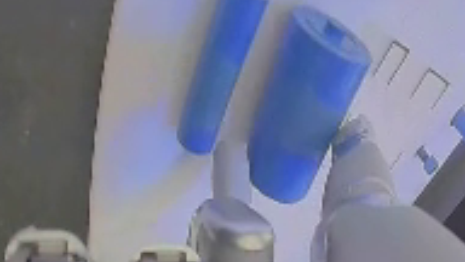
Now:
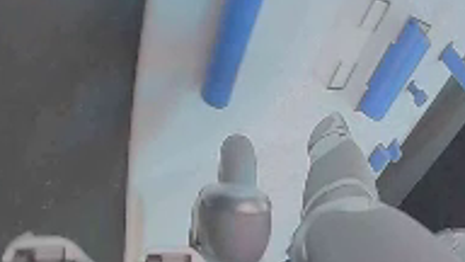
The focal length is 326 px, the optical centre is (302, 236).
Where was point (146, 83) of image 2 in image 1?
[113, 112]
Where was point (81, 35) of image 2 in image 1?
[35, 39]
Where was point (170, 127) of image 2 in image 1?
[144, 170]
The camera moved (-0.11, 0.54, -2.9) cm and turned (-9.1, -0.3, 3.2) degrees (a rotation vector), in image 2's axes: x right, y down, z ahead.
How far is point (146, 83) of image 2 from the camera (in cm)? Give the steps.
In image 1: (113, 112)
Lens distortion: too large to triangulate
Depth by eye ≈ 11.8 cm
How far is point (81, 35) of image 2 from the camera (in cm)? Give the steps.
In image 1: (35, 39)
Lens distortion: too large to triangulate
Depth by eye ≈ 8.8 cm
